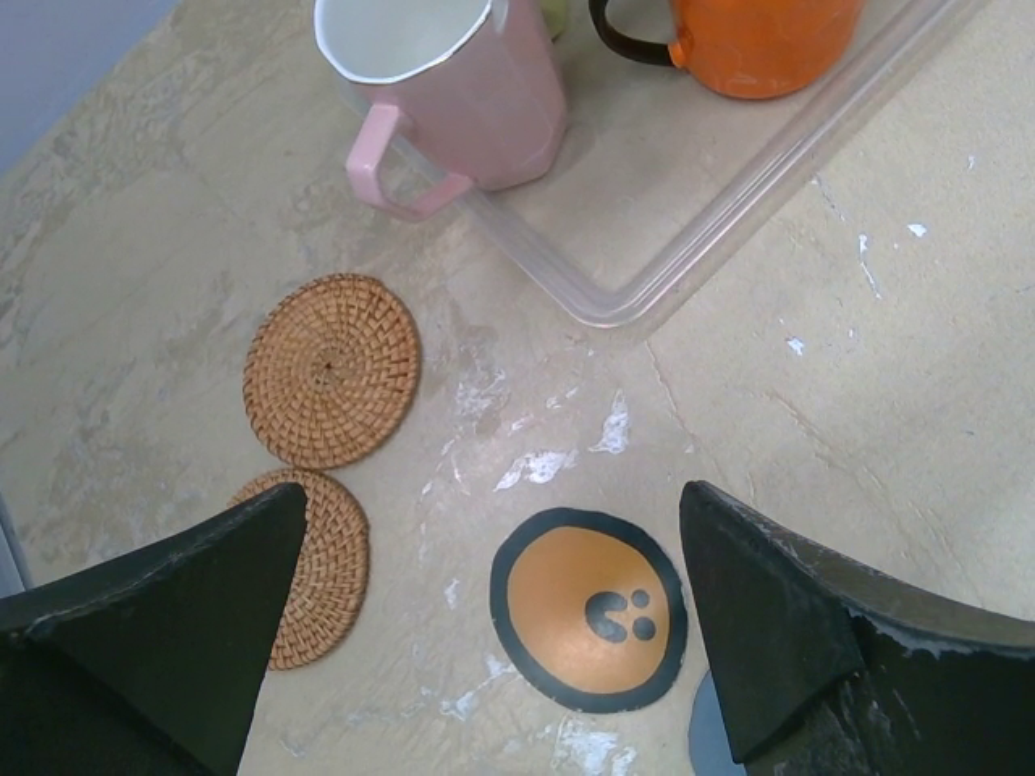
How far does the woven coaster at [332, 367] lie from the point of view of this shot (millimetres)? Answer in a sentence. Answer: The camera sees the woven coaster at [332, 367] at a depth of 337 mm.
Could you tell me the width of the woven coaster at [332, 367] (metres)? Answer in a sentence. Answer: The width of the woven coaster at [332, 367] is 0.106 m.
